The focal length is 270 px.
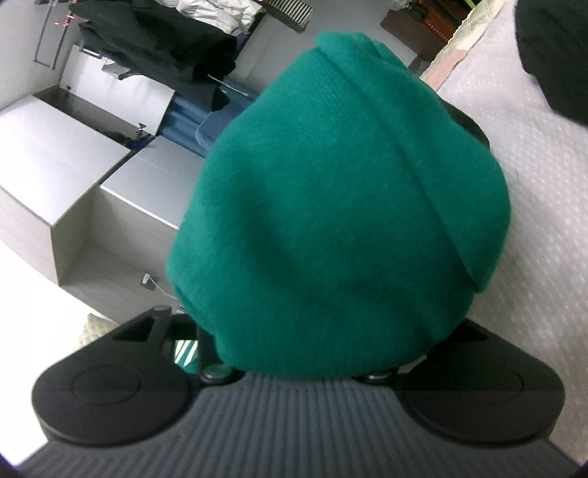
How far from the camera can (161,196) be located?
125.3cm

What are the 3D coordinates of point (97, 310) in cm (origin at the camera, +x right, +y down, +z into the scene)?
(-93.9, 37.0, 100.6)

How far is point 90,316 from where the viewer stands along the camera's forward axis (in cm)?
95.7

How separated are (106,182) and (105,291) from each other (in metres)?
0.55

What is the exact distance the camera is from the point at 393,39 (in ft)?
5.12

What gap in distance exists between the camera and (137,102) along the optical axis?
1.65 metres

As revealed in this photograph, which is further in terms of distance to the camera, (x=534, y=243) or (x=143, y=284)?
(x=143, y=284)

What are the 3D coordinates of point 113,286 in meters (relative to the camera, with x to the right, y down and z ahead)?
(-0.947, 0.278, 1.169)

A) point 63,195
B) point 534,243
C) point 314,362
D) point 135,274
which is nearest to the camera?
point 314,362

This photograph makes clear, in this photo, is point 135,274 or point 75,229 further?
point 135,274

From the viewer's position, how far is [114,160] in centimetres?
108.4

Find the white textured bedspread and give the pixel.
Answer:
(532, 239)

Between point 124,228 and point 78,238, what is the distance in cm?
29.4

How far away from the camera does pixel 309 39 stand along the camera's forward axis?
1.57m

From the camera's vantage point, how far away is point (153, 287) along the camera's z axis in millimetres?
1329

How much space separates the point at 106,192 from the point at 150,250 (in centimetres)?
38.7

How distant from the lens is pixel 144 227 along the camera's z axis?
1237mm

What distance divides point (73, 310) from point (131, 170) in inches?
29.35
